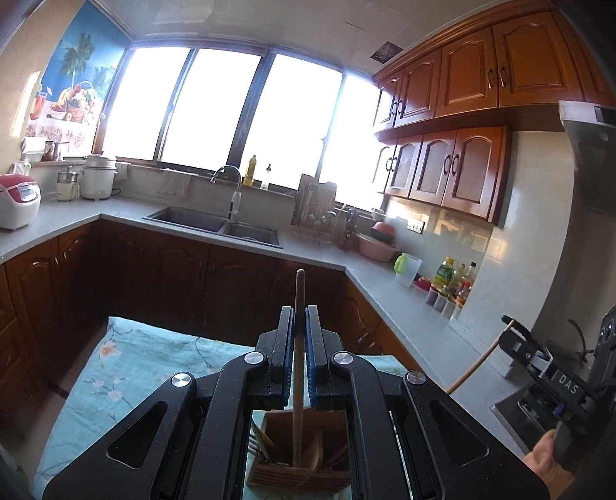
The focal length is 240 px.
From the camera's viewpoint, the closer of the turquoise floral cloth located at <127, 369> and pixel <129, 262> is the turquoise floral cloth located at <127, 369>.
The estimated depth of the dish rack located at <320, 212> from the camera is 1.52 m.
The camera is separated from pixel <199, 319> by 1.24 m.
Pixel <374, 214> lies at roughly 1.83 m from the camera.
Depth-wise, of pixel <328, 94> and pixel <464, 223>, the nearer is pixel <464, 223>.
